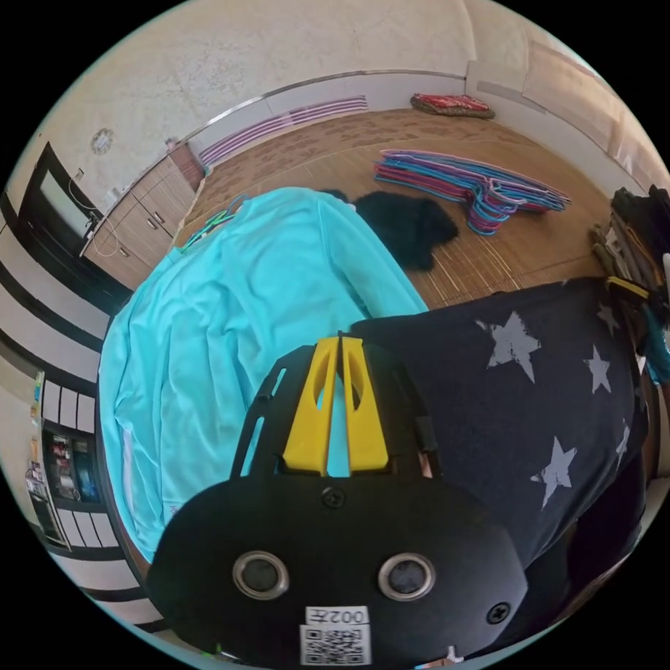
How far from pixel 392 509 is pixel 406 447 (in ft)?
0.079

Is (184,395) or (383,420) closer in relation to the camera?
(383,420)

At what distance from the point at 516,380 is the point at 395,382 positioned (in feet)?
0.582

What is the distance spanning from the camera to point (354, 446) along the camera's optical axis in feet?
0.212

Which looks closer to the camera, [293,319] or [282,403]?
[282,403]

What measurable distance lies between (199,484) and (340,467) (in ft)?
0.528

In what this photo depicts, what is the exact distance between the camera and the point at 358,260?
205 millimetres

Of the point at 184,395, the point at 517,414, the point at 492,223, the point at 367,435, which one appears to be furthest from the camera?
the point at 492,223

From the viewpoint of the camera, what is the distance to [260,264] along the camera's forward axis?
234 millimetres

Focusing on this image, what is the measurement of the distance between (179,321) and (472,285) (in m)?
0.465

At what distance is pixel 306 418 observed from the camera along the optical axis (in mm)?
75

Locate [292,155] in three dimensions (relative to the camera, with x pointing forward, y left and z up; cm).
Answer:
(69.6, 19.8, 79.4)

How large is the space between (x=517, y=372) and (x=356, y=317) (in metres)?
0.185

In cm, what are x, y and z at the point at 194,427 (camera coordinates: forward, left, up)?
(19.8, 16.9, -11.0)

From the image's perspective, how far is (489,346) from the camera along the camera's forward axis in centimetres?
17.6

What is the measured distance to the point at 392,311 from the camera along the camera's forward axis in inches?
7.47

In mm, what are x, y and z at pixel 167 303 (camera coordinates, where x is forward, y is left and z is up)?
(290, 296, 55)

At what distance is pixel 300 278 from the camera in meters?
0.219

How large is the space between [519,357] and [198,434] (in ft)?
1.222

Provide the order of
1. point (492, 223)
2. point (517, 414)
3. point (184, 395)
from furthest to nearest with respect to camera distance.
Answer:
point (492, 223), point (184, 395), point (517, 414)

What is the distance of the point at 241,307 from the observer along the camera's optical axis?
239mm

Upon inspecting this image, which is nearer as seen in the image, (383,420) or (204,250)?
(383,420)

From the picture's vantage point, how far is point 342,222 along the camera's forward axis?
0.214 metres
